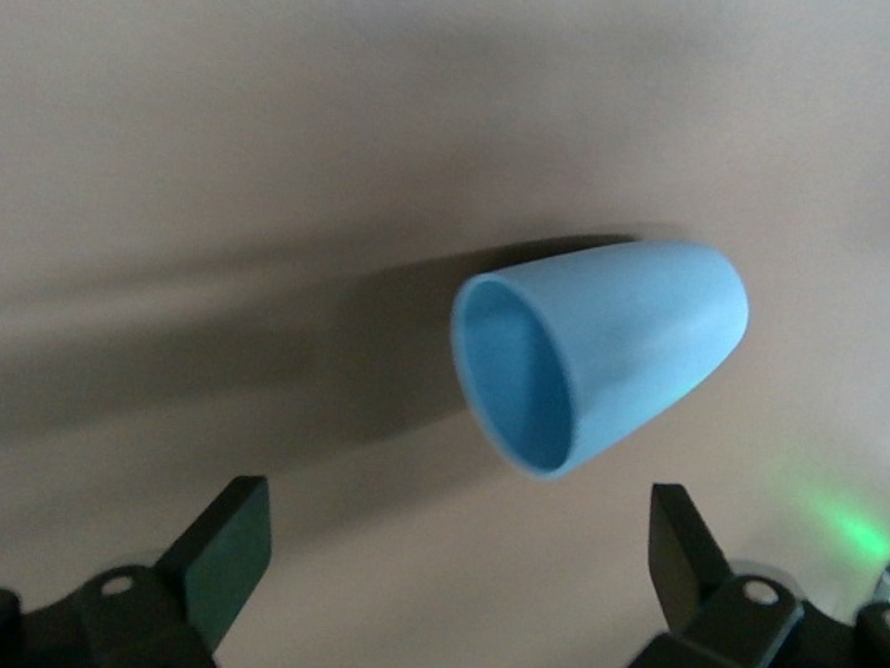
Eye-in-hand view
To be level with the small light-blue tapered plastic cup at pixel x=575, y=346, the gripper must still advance 0.035 metres.
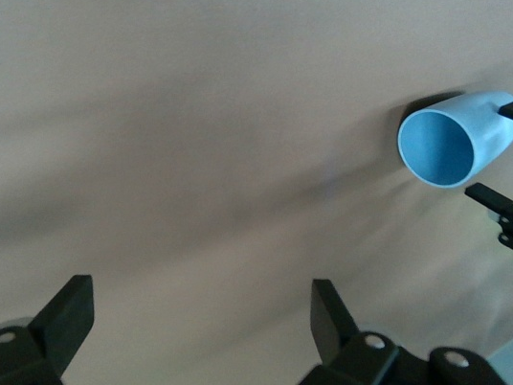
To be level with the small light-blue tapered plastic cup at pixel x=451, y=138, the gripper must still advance 0.230 metres.
